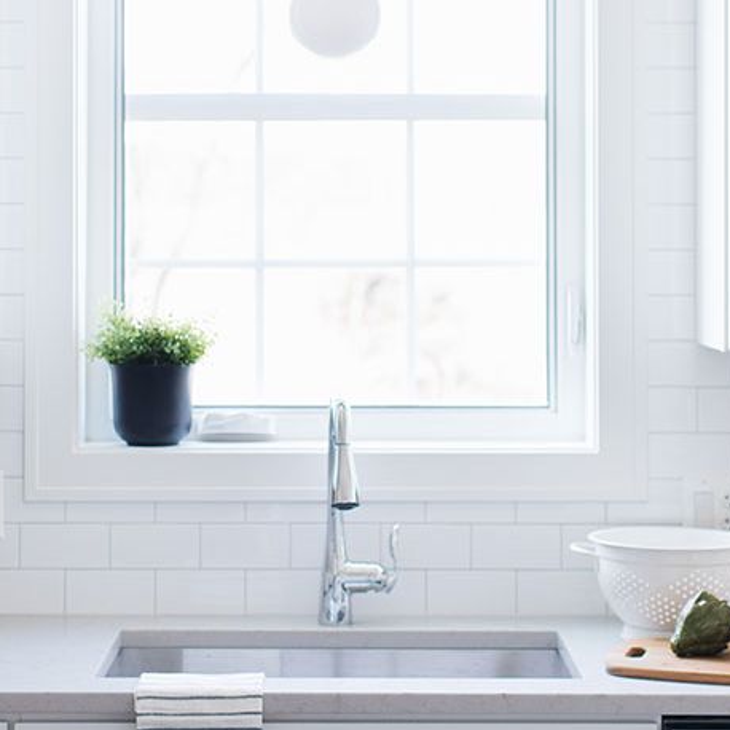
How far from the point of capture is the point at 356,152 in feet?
10.4

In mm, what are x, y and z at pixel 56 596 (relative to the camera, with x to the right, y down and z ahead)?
(-608, 457, 2966)

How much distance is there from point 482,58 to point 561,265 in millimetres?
471

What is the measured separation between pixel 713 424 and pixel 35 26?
1549mm

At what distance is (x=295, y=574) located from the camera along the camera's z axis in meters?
2.98

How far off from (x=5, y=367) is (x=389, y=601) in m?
0.89

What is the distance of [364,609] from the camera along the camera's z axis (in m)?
2.96

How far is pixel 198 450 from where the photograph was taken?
9.80 feet

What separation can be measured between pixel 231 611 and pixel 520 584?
57cm

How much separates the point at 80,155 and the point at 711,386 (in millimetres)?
1339

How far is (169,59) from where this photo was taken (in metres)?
3.17

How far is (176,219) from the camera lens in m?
3.17

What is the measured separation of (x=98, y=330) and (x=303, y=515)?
57 cm

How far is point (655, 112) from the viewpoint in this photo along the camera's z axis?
9.82 feet

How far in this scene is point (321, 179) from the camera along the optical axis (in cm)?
318

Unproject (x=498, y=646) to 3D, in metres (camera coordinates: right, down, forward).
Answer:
(0.25, 0.53, 2.86)

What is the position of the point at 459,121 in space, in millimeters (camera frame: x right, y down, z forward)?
(199, -511, 3182)

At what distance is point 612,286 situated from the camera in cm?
300
